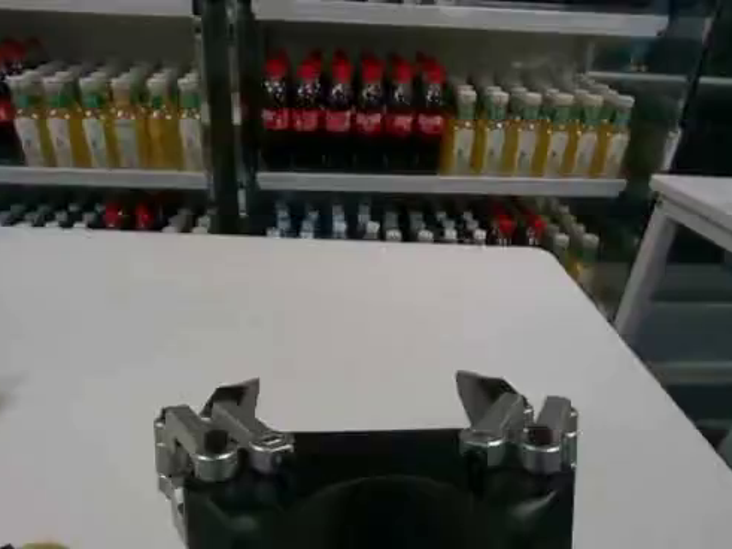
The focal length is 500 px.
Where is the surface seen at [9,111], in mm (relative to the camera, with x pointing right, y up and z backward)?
(-779, 356, -1049)

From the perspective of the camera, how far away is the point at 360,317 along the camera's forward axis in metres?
0.503

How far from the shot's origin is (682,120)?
3.428ft

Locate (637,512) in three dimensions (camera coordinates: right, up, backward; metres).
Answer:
(0.173, -0.152, -0.315)

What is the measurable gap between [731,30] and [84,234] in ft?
7.167

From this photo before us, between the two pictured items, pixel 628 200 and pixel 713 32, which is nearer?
pixel 713 32

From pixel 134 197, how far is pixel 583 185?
1.111 metres

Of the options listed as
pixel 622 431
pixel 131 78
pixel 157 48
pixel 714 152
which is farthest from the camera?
pixel 714 152

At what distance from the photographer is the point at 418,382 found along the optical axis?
417 millimetres

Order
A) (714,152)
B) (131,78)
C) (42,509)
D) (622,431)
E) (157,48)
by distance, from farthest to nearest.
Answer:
1. (714,152)
2. (157,48)
3. (131,78)
4. (622,431)
5. (42,509)

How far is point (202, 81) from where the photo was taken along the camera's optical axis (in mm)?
948

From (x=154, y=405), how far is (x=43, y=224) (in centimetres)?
104.9

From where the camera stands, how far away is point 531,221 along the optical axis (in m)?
1.269

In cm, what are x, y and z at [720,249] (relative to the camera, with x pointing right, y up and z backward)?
(162.4, 11.2, -229.7)

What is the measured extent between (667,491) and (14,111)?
131.2 centimetres

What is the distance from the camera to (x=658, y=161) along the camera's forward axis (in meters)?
1.095

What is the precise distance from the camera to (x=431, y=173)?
1.165m

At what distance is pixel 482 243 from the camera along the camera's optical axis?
1.226 meters

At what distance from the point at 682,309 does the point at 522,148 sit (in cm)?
132.8

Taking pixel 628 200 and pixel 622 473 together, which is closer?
pixel 622 473

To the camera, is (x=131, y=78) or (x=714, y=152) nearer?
(x=131, y=78)

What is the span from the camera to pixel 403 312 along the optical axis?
0.514 metres

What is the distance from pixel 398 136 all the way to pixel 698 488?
932 mm
